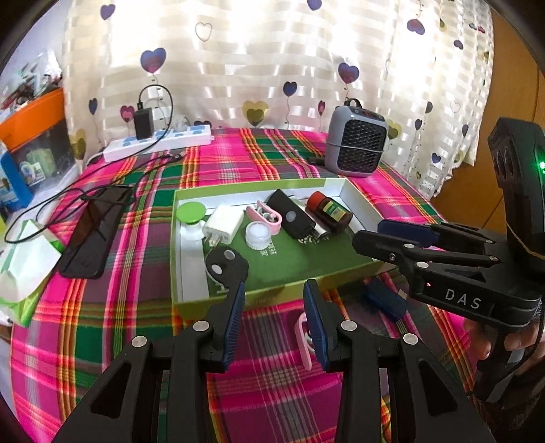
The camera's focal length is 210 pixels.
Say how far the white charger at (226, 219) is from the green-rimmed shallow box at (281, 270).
about 3.1 in
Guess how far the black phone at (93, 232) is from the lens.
about 7.6 in
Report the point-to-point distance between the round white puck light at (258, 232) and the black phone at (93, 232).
about 8.3 in
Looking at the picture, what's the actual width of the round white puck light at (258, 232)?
about 1.0 in
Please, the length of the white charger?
about 2.0 in
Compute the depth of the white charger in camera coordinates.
about 8.7 in
